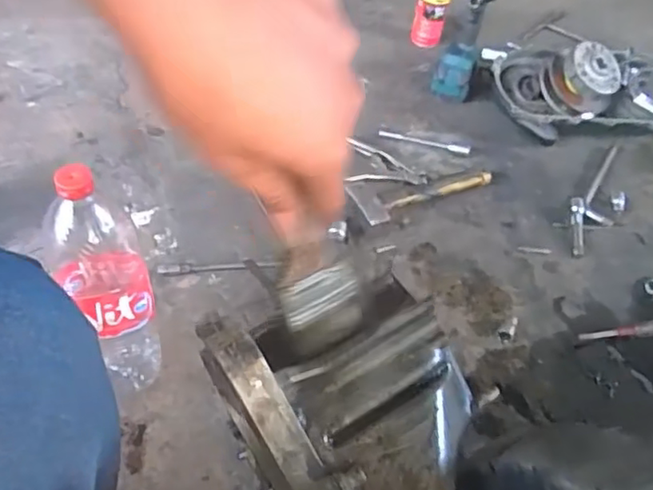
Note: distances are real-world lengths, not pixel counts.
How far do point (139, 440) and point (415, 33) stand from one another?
110.9 centimetres

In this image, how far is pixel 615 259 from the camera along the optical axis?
0.993m

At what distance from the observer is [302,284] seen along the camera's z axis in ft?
1.031

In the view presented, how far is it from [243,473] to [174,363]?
0.186 m

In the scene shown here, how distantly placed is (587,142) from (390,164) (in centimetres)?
40.0

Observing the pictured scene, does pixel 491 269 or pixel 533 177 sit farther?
pixel 533 177

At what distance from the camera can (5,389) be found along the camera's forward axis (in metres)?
0.195

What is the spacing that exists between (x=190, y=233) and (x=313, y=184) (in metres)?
0.714

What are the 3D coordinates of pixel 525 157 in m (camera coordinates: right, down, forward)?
(0.379, -0.162, 1.197)

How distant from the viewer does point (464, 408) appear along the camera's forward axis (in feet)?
1.181

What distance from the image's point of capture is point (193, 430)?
0.707 m

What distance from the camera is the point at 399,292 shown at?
1.239 feet

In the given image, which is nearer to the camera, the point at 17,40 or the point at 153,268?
the point at 153,268

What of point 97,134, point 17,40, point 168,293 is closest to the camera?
point 168,293

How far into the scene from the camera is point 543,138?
1213 millimetres

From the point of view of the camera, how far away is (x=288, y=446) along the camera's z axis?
29.4cm

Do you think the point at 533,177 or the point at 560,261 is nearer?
the point at 560,261

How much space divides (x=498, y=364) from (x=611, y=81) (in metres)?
0.626

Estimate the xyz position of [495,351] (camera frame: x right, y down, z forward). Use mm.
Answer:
(237, 152, 848)

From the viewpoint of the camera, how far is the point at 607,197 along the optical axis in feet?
3.584

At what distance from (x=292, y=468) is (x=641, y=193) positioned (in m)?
1.034

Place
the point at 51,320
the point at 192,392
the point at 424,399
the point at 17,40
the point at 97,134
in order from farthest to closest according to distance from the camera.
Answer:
the point at 17,40 → the point at 97,134 → the point at 192,392 → the point at 424,399 → the point at 51,320

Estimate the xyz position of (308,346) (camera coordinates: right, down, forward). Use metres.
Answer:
(-0.010, 0.057, 0.330)
